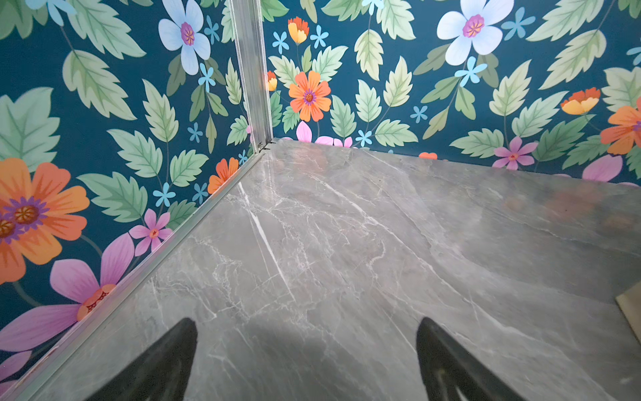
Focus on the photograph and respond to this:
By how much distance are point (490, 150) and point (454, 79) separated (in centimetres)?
13.9

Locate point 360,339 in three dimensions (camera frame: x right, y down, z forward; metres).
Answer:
(0.042, 0.104, 0.181)

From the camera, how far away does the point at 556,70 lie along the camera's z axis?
32.3cm

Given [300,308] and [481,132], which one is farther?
[481,132]

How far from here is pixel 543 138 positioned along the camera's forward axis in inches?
14.41

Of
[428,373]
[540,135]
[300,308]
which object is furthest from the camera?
[540,135]

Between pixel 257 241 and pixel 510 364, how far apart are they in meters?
0.243

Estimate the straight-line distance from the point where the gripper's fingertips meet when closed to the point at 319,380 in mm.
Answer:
96

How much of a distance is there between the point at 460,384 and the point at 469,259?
210mm

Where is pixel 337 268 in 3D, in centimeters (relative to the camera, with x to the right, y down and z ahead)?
(3.0, 6.4, 23.3)

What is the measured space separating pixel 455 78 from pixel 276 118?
346 millimetres

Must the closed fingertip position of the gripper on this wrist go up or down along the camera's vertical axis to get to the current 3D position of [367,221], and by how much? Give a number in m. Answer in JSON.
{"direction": "up", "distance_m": 0.028}

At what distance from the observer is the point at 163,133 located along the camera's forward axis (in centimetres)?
30.1

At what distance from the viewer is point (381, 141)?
17.91 inches

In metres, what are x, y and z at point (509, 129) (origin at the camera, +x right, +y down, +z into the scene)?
(0.340, -0.115, 0.375)

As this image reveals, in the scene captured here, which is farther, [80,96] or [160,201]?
[160,201]

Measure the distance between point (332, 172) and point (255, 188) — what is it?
0.424 ft

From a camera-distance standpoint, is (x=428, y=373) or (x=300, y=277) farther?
(x=300, y=277)

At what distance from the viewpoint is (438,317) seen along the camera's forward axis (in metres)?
0.192

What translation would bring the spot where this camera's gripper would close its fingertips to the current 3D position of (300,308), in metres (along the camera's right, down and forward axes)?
(-0.007, 0.038, 0.106)

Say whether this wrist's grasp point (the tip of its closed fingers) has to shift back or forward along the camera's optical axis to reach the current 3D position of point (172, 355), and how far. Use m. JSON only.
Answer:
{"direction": "back", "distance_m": 0.023}

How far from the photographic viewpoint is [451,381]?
2.86 inches

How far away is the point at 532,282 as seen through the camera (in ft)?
0.707

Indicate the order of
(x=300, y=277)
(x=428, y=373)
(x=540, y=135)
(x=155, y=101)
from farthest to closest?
(x=540, y=135) > (x=155, y=101) > (x=300, y=277) > (x=428, y=373)

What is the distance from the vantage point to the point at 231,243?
0.262m

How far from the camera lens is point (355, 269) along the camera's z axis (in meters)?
0.230

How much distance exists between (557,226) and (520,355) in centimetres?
19.8
